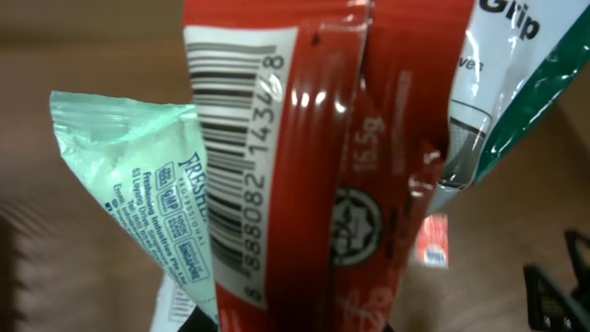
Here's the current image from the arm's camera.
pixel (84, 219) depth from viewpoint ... 399mm
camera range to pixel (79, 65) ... 469mm
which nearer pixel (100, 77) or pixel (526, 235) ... pixel (100, 77)
